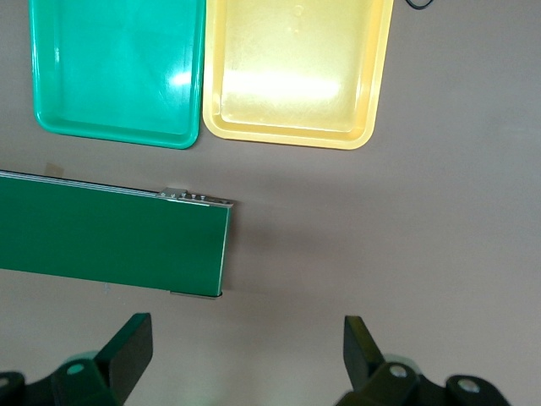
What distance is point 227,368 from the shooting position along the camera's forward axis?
2.106 ft

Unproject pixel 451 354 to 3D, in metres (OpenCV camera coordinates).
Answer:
(0.352, 0.296, 0.637)

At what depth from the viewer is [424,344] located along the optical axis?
0.63 m

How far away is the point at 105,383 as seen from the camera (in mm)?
105

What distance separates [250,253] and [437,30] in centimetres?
46.7

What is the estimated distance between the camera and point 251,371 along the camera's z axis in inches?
25.37

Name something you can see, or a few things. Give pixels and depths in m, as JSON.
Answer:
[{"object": "long dark-green conveyor belt", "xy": [111, 237], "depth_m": 0.500}, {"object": "yellow tray", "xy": [296, 68], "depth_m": 0.509}]

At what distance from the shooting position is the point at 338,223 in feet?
1.88

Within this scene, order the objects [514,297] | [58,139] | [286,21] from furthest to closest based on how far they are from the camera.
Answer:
1. [514,297]
2. [58,139]
3. [286,21]

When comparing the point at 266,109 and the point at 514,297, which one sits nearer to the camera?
the point at 266,109

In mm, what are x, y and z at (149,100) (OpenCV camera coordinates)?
(-197, -166, 519)

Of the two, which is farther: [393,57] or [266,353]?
[266,353]

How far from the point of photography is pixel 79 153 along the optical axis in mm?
540

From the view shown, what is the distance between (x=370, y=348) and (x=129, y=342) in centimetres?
9.2

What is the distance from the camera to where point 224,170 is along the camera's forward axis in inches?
21.60

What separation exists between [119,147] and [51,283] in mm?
291

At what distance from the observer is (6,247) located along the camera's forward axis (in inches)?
19.76

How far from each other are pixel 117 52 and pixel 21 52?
14.9 centimetres
